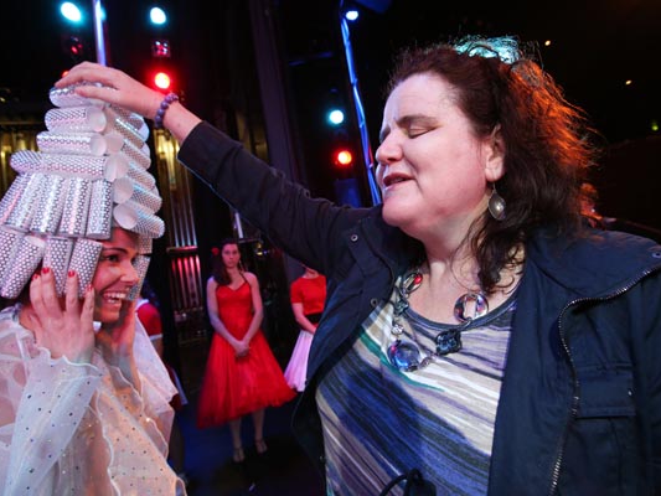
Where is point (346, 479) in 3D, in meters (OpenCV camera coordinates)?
(0.05, 0.68, 1.10)

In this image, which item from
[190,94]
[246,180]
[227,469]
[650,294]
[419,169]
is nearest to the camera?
[650,294]

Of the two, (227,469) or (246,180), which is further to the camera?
(227,469)

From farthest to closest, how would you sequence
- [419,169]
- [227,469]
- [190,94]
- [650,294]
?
[190,94], [227,469], [419,169], [650,294]

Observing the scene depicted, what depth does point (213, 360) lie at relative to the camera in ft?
13.2

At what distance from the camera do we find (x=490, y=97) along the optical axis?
111 centimetres

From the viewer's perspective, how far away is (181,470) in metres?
3.30

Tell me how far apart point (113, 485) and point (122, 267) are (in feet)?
2.21

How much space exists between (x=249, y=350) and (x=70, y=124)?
3283 mm

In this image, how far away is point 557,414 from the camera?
2.48 ft

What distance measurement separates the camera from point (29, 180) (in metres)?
1.14

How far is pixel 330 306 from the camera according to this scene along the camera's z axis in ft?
3.91

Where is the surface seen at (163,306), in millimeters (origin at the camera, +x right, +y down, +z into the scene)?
(-2646, 929, 5870)

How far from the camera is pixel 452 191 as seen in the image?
3.34 ft

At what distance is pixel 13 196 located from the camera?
1117 mm

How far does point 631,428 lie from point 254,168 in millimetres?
1215

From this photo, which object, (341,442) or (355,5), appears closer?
(341,442)

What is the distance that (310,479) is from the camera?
3291mm

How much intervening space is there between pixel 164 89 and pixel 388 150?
5.43 m

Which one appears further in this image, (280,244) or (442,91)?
(280,244)

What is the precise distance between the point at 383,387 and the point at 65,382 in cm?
86

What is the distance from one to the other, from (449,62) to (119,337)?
155cm

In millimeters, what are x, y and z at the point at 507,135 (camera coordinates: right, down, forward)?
(507, -321, 1080)
